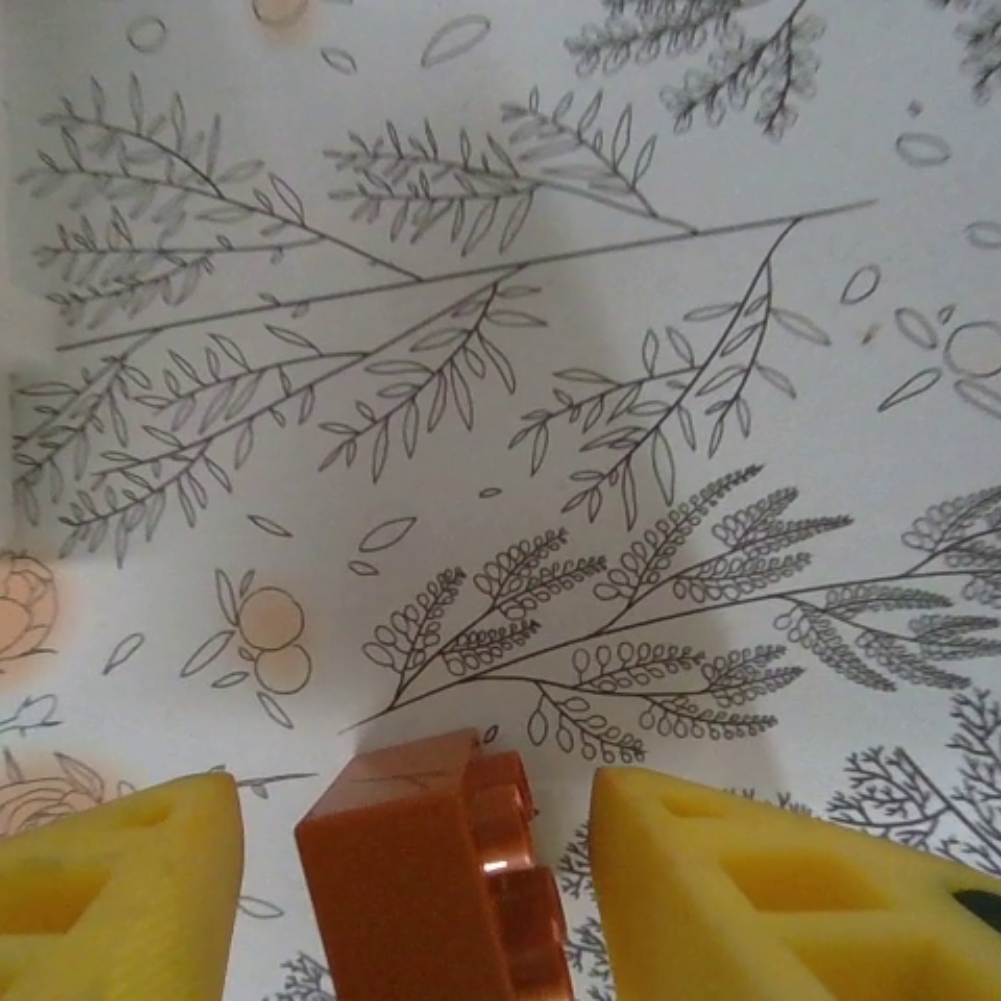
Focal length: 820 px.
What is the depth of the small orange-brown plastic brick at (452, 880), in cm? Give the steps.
Real span ≈ 2.6 cm
Opposite edges: (316, 915), (537, 859)
Apparent span = √((537 − 316)² + (915 − 859)²) = 228 px
Distance = focal length × real span / apparent span = 820 × 2.6 / 228 = 9.4 cm
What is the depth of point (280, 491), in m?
0.12
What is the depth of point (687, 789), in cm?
8.3
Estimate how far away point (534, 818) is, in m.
0.12
